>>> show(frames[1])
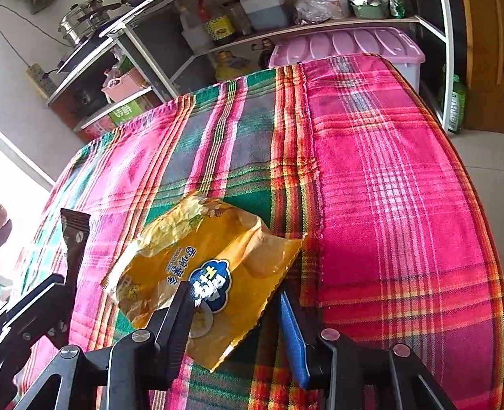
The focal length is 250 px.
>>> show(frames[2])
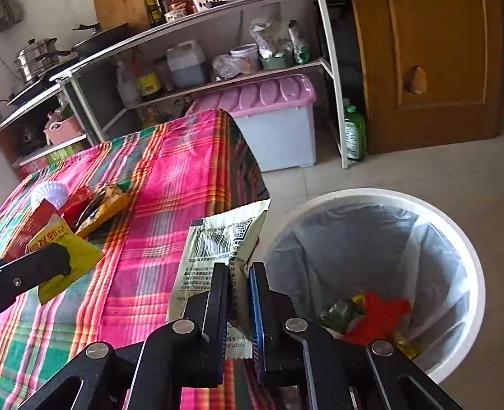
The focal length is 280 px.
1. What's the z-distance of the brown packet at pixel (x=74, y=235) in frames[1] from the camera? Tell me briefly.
4.5 in, roughly.
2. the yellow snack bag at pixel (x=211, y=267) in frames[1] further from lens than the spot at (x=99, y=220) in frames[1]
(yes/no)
no
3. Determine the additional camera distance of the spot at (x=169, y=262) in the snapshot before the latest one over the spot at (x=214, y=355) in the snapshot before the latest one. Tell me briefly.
1.4 in more distance.
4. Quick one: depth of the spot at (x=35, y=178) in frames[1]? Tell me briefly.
Close to 37.7 in.
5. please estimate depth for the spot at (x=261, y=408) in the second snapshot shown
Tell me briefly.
Its depth is about 7.1 in.
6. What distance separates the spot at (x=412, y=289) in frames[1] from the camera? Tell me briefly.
Approximately 3.8 in.
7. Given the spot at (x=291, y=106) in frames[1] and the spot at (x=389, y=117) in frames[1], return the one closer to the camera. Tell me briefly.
The spot at (x=389, y=117) in frames[1] is nearer the lens.
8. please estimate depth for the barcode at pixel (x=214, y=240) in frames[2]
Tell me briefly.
Roughly 5.8 in.
